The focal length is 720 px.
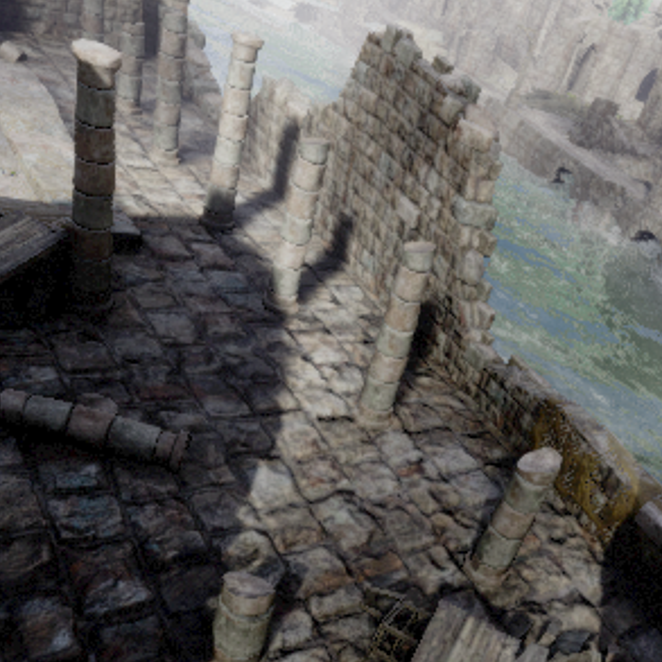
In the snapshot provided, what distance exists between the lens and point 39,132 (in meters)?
19.1

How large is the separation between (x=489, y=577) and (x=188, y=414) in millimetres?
5225

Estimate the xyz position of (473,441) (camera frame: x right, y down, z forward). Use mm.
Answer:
(2597, 2008, 12880)

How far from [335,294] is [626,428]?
36.7 ft

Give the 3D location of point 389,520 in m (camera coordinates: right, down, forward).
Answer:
(0.88, 2.85, 10.64)

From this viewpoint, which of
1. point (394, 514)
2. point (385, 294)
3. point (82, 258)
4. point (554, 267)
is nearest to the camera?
point (394, 514)

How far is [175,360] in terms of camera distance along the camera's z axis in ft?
42.4

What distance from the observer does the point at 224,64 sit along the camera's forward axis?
147 feet

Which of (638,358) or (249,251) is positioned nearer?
(249,251)

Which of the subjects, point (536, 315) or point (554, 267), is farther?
point (554, 267)

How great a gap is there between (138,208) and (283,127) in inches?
182

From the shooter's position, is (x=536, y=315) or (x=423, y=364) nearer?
(x=423, y=364)

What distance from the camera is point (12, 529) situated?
9003mm

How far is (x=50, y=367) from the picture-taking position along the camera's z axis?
11970 millimetres

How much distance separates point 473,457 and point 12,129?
12918 millimetres

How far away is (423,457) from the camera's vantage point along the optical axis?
12.2 metres

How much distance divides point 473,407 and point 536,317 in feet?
48.2

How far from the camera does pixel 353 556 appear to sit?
985 centimetres

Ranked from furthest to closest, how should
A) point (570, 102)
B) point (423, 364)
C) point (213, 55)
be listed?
point (570, 102)
point (213, 55)
point (423, 364)

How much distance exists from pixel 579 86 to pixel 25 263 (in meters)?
60.0

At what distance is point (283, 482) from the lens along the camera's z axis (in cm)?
1092

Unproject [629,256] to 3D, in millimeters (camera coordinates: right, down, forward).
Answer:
(15350, -3912, 36262)

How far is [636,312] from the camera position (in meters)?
30.6
